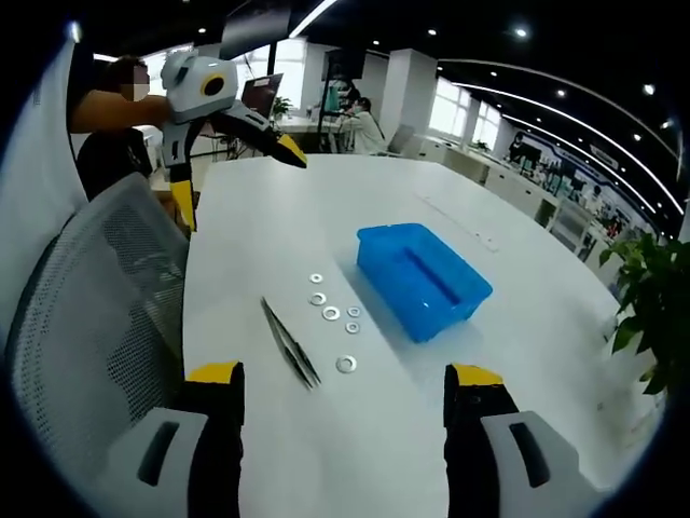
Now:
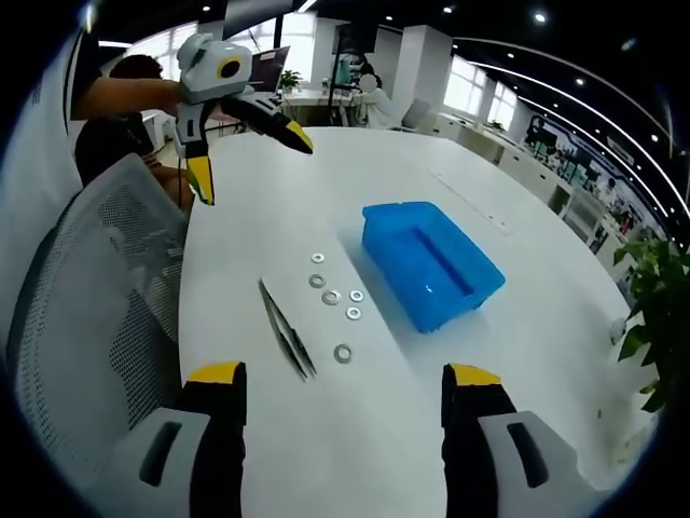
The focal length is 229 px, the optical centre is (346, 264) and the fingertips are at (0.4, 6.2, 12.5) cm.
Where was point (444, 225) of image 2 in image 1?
[433, 243]
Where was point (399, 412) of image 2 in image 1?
[401, 417]
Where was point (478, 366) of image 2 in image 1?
[480, 366]
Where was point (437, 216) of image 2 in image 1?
[426, 236]
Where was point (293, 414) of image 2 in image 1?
[300, 422]
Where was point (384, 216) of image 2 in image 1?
[377, 238]
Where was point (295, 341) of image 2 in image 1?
[300, 354]
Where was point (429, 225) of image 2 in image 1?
[419, 244]
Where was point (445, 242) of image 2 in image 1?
[435, 259]
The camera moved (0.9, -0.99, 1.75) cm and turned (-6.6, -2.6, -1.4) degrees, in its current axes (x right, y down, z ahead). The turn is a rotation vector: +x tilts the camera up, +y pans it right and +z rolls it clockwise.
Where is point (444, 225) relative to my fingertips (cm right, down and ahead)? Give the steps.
In image 1: (433, 243)
Lens distortion: small
Without the rotation = (433, 243) rotated by (6.6, 2.6, 1.4) degrees = (448, 218)
Parallax in y = 218 - 225 = -7 px, too small to triangulate
Estimated depth ~ 30.5 cm
Right of the camera ~ 14.1 cm
Down from the camera ~ -5.6 cm
From the fingertips = (right, down, depth) - fingertips = (14.1, -5.6, 30.5) - (0.4, 6.2, 12.5) = (13.7, -11.8, 18.0) cm
Is that point where the fingertips would close? no
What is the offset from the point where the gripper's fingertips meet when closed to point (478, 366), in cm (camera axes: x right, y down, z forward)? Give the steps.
In image 1: (480, 366)
Lens distortion: too large to triangulate
Estimated depth ~ 20.3 cm
Right of the camera ~ 14.5 cm
Down from the camera ~ 11.3 cm
From the fingertips = (right, down, depth) - fingertips = (14.5, 11.3, 20.3) - (0.4, 6.2, 12.5) = (14.1, 5.1, 7.8) cm
Is that point where the fingertips would close? no
